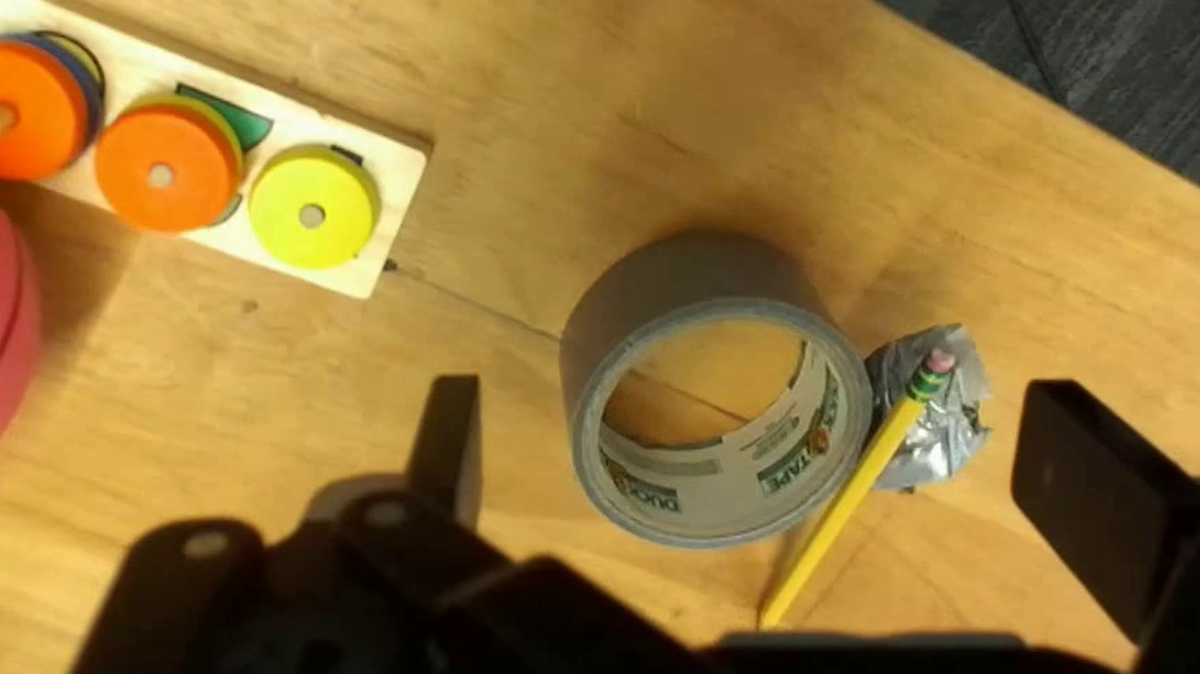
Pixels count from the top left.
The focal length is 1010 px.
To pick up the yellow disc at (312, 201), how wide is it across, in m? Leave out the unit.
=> 0.036
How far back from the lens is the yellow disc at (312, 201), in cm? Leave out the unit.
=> 29.3
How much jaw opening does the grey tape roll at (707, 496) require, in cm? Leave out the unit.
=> 9.0
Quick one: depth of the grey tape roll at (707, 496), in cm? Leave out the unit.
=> 34.1
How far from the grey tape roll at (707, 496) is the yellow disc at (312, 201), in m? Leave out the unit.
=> 0.163
